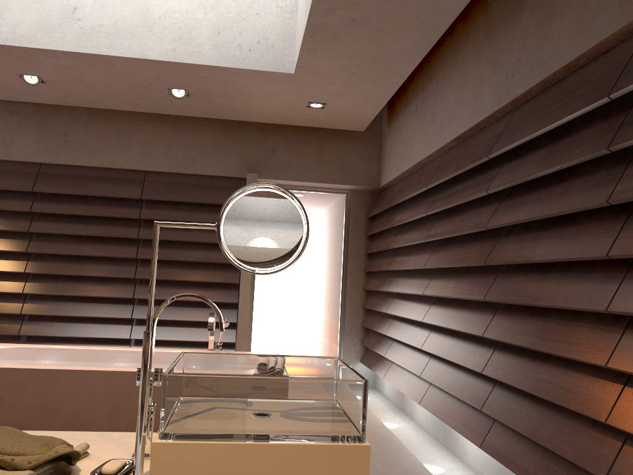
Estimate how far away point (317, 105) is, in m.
4.641
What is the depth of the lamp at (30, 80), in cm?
437.3
